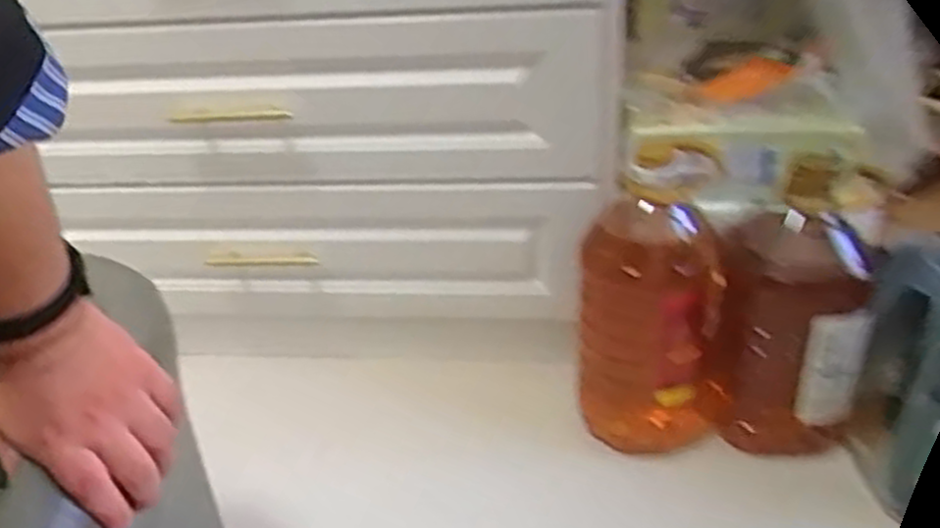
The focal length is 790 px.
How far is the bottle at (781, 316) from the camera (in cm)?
88.6
